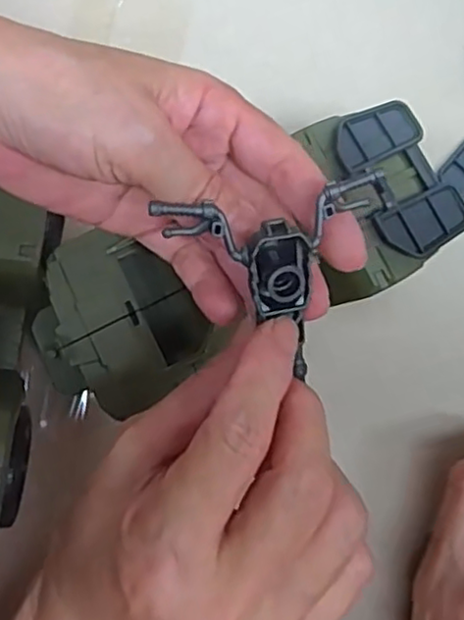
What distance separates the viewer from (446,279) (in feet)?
1.20

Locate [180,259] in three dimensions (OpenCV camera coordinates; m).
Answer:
(-0.020, -0.020, 0.249)

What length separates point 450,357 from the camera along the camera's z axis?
36.5 cm

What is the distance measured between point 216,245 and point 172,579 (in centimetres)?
11.2

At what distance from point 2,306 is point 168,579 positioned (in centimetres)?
16.7

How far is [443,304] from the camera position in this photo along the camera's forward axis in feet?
1.20

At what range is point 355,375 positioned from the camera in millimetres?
355

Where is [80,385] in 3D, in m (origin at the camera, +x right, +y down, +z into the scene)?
(-0.070, 0.032, 0.309)

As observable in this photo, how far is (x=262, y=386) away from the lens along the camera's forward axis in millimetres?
197

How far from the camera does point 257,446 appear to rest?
0.622 ft

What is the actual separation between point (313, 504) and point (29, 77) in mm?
146

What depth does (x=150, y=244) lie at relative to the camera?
0.25 m

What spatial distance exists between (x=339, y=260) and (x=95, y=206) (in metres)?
0.09

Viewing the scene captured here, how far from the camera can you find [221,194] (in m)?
0.21

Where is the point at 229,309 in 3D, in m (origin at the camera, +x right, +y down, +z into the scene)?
(-0.002, -0.002, 0.238)

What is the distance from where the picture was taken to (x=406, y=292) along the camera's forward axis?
36.0cm
